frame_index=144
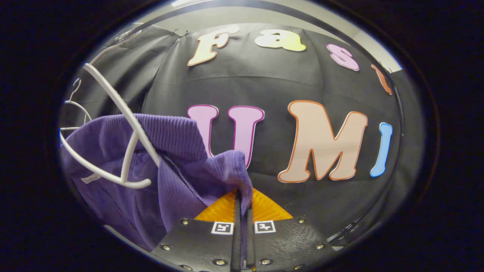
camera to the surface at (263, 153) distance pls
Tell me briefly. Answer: Depth: 36.3 cm.
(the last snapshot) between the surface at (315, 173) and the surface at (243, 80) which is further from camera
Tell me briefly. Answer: I'd go with the surface at (243, 80).
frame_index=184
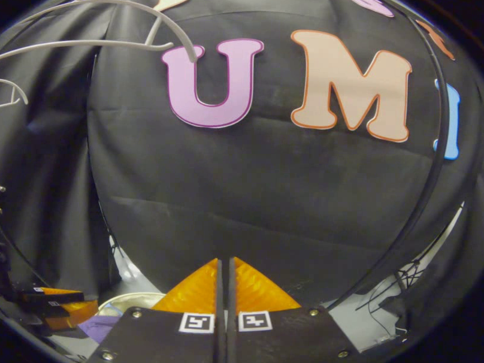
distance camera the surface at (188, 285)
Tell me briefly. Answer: It's about 9.0 cm away.
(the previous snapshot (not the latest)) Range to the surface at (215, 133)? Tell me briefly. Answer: I'd say 40.0 cm.
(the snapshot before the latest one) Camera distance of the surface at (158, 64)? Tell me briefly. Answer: 44.1 cm or so.
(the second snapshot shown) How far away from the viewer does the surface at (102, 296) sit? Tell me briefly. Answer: That's 69.3 cm.
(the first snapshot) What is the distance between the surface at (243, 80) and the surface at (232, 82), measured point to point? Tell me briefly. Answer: Approximately 4.1 cm.
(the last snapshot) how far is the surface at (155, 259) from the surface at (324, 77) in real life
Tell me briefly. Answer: I get 96.3 cm.
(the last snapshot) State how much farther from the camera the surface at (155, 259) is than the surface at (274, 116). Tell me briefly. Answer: The surface at (155, 259) is 29.8 cm farther back.
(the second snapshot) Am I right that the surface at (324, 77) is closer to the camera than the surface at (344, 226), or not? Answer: Yes.
